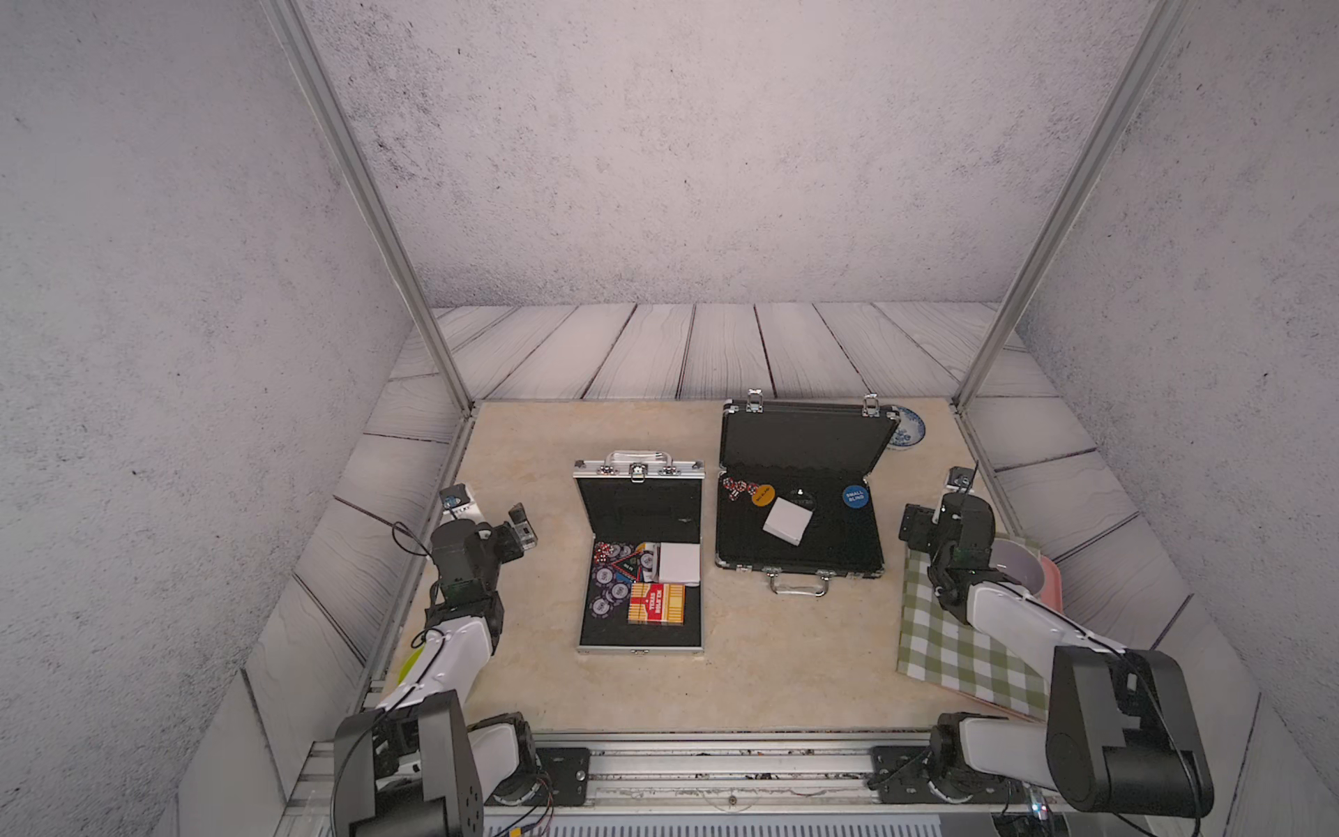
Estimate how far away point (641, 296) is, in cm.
106.4
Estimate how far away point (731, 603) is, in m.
0.921
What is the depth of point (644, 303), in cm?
107.7
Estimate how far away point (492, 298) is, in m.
1.061
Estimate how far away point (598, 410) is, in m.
1.230
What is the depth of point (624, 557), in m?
0.952
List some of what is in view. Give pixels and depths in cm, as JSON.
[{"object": "black poker case", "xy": [786, 466], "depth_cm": 104.5}, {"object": "silver aluminium poker case", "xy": [641, 542], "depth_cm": 98.0}, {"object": "red translucent dice", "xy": [735, 487], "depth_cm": 104.5}, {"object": "poker chips in silver case", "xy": [616, 567], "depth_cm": 93.2}, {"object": "red orange card deck", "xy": [648, 601], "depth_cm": 88.5}, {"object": "white card deck silver case", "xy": [680, 562], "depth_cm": 92.7}]
